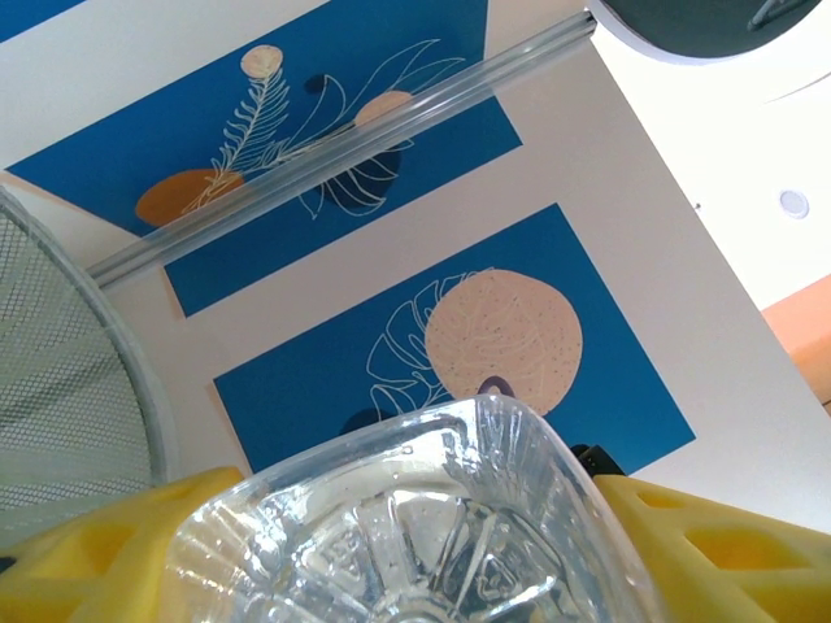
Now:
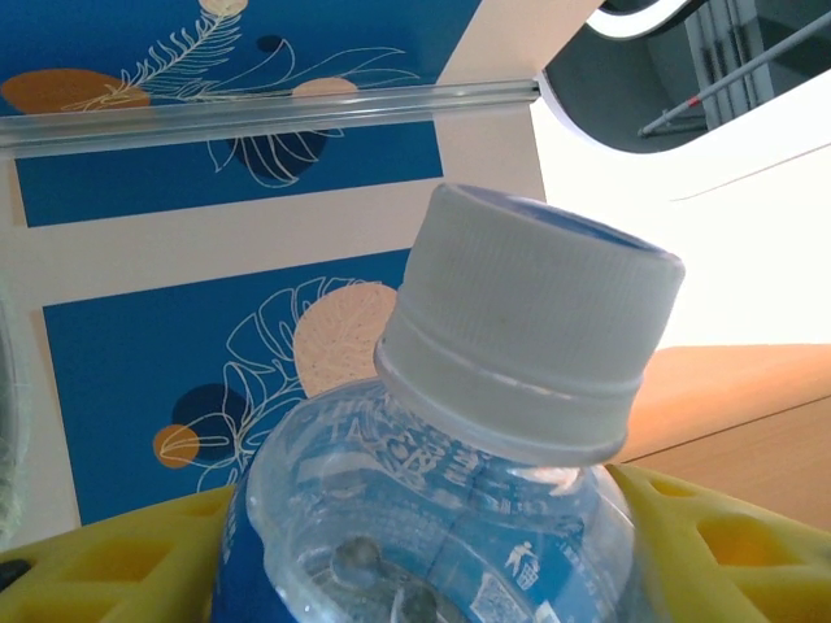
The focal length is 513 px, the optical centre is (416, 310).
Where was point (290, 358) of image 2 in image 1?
[428, 367]
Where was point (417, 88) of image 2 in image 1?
[467, 71]
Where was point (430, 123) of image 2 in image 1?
[492, 99]
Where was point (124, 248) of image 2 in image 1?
[259, 311]
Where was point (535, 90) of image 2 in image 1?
[589, 20]
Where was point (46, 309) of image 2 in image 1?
[216, 381]
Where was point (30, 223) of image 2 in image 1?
[187, 314]
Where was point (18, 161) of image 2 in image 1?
[166, 267]
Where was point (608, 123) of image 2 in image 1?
[706, 34]
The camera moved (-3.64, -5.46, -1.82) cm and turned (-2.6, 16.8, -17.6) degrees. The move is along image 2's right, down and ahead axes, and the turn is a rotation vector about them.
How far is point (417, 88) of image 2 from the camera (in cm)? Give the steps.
Match in image 1: (467, 71)
Lens distortion: small
With the camera's turn undone = (467, 71) rotated by (2.6, -16.8, 17.6) degrees = (393, 48)
Shift in y = 48 − 88 = -40 px
Pixels from centre = 48 − 310 = -262 px
Depth = (focal length × move down − pixels from centre × move ahead) ÷ shift = (513 × (-5.46) − (-262) × (-1.82)) ÷ (-40) = (-2800.98 − 476.84) ÷ (-40) = -3277.82 ÷ (-40) = 81.9 cm
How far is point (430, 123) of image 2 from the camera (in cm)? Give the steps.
Match in image 1: (492, 99)
Lens distortion: small
With the camera's turn undone = (492, 99) rotated by (2.6, -16.8, 17.6) degrees = (407, 86)
Shift in y = 86 − 123 = -37 px
Pixels from centre = 86 − 310 = -224 px
Depth = (focal length × move down − pixels from centre × move ahead) ÷ shift = (513 × (-5.46) − (-224) × (-1.82)) ÷ (-37) = (-2800.98 − 407.68) ÷ (-37) = -3208.66 ÷ (-37) = 86.7 cm
